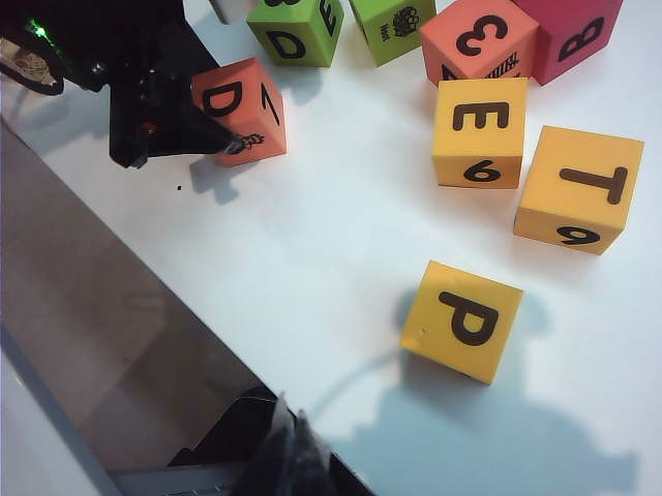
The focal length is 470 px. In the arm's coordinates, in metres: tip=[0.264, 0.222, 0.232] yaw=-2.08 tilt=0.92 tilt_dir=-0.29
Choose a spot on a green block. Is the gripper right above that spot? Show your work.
Green block: at (297, 33)
Spot straight below the gripper: (416, 420)
Error right in the picture: about -0.071 m
Error up in the picture: about 0.262 m
Picture right, in the arm's axes = (cos(yaw), sin(yaw)) = (cos(-2.08), sin(-2.08)) = (-0.487, -0.873)
Picture up, in the arm's axes = (-sin(yaw), cos(yaw)) = (0.873, -0.487)
Move = error right * picture right + error up * picture up = -0.071 * (-0.487, -0.873) + 0.262 * (0.873, -0.487) = (0.263, -0.066) m
Target = tip + move = (0.264, 0.222) + (0.263, -0.066) = (0.527, 0.156) m
Distance to move = sqrt(0.263^2 + (-0.066)^2) = 0.271 m
Lined up (within 0.02 m)? 0.271 >= 0.02, so no
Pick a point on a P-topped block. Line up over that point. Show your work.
P-topped block: at (462, 312)
Spot straight below the gripper: (416, 420)
Error right in the picture: about 0.033 m
Error up in the picture: about 0.054 m
Picture right, in the arm's axes = (cos(yaw), sin(yaw)) = (cos(-2.08), sin(-2.08)) = (-0.487, -0.873)
Picture up, in the arm's axes = (-sin(yaw), cos(yaw)) = (0.873, -0.487)
Move = error right * picture right + error up * picture up = 0.033 * (-0.487, -0.873) + 0.054 * (0.873, -0.487) = (0.031, -0.055) m
Target = tip + move = (0.264, 0.222) + (0.031, -0.055) = (0.295, 0.167) m
Distance to move = sqrt(0.031^2 + (-0.055)^2) = 0.063 m
Lined up before the move (within 0.02 m)? 0.063 >= 0.02, so no
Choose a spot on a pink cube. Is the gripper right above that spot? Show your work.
Pink cube: at (575, 26)
Spot straight below the gripper: (416, 420)
Error right in the picture: about 0.107 m
Error up in the picture: about 0.222 m
Picture right, in the arm's axes = (cos(yaw), sin(yaw)) = (cos(-2.08), sin(-2.08)) = (-0.487, -0.873)
Picture up, in the arm's axes = (-sin(yaw), cos(yaw)) = (0.873, -0.487)
Move = error right * picture right + error up * picture up = 0.107 * (-0.487, -0.873) + 0.222 * (0.873, -0.487) = (0.142, -0.202) m
Target = tip + move = (0.264, 0.222) + (0.142, -0.202) = (0.406, 0.020) m
Distance to move = sqrt(0.142^2 + (-0.202)^2) = 0.247 m
Lined up (within 0.02 m)? 0.247 >= 0.02, so no
